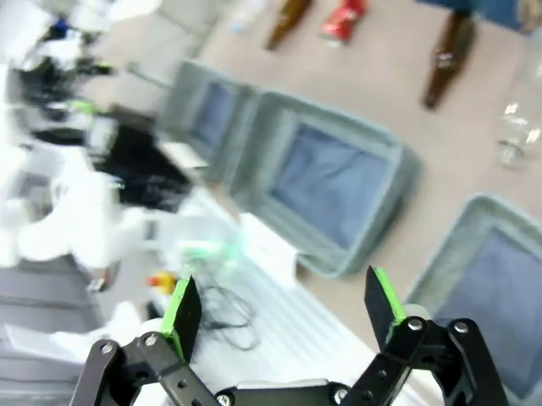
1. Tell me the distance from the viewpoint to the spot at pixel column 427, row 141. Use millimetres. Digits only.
438
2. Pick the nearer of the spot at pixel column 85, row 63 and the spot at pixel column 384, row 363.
spot at pixel column 384, row 363
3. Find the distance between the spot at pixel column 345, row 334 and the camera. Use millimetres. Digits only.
612
